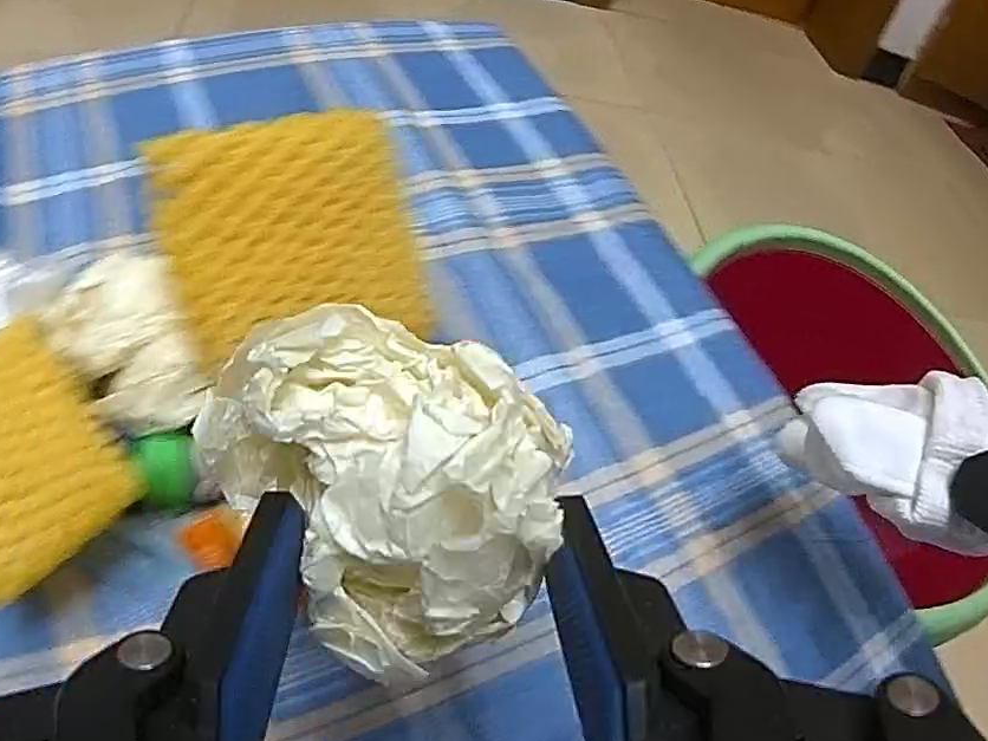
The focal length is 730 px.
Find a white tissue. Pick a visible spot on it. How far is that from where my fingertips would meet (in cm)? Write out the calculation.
Where the fingertips would meet: pixel (430, 516), depth ~ 13.1 cm
White tissue: pixel (417, 454), depth ~ 10.0 cm
Ahead = object depth - fingertip depth = 10.0 - 13.1 = -3.1 cm
Right of the fingertips ~ -0.2 cm
Down from the fingertips ~ -1.7 cm
Total distance = sqrt(ahead**2 + right**2 + down**2) = sqrt((-3.1)**2 + (-0.2)**2 + (-1.7)**2) = 3.5 cm
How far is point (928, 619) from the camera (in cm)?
23.5
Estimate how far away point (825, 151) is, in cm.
152.9
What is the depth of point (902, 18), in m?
1.73
